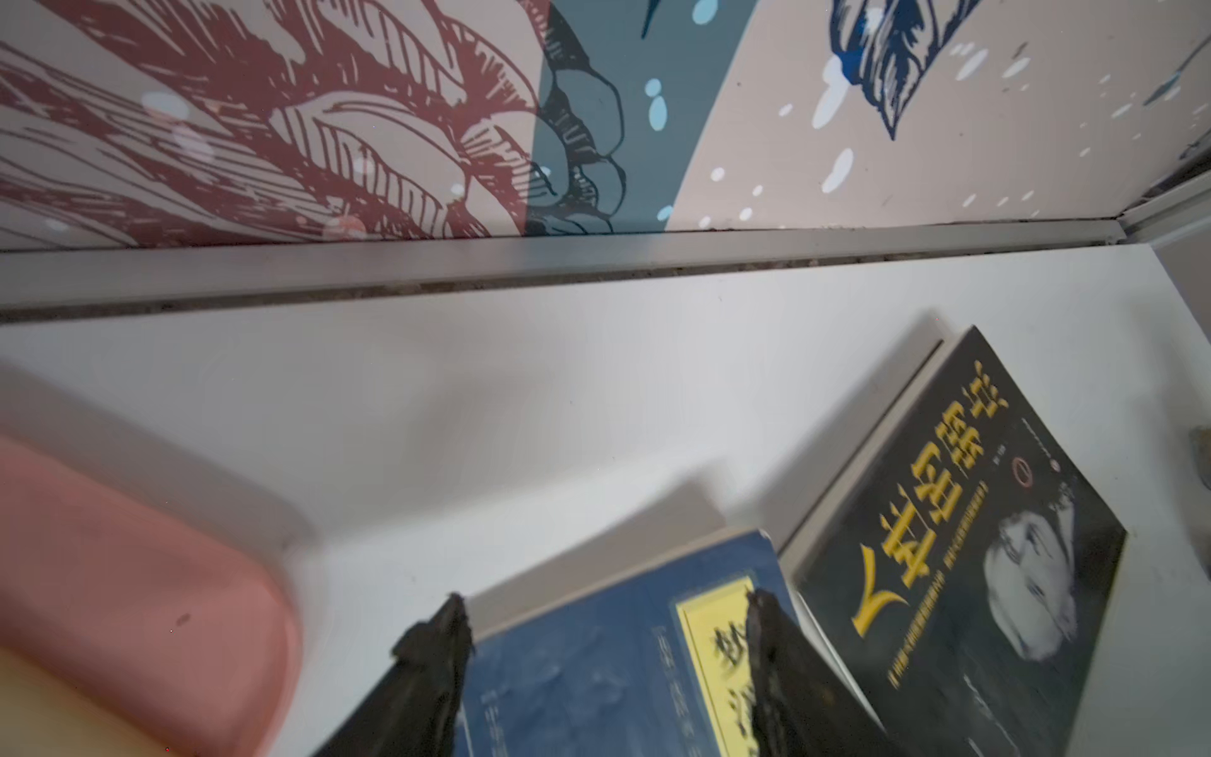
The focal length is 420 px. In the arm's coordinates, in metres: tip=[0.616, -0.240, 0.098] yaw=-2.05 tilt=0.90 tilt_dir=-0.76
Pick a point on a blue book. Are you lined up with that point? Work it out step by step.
Blue book: pixel (620, 674)
Going straight down, the gripper lands at: (539, 588)
Offset right in the image: about 0.026 m
Offset up in the image: about -0.024 m
Image right, in the arm's axes = (cos(yaw), sin(yaw)) = (cos(-2.05), sin(-2.05)) = (-0.461, -0.887)
Image up, in the arm's axes = (-sin(yaw), cos(yaw)) = (0.887, -0.461)
Move = offset right * image right + offset up * image up = 0.026 * (-0.461, -0.887) + (-0.024) * (0.887, -0.461) = (-0.033, -0.012) m
Target = tip + move = (0.616, -0.240) + (-0.033, -0.012) = (0.583, -0.252) m
Distance to move = sqrt((-0.033)^2 + (-0.012)^2) = 0.035 m
Lined up (within 0.02 m)? 0.035 >= 0.02, so no
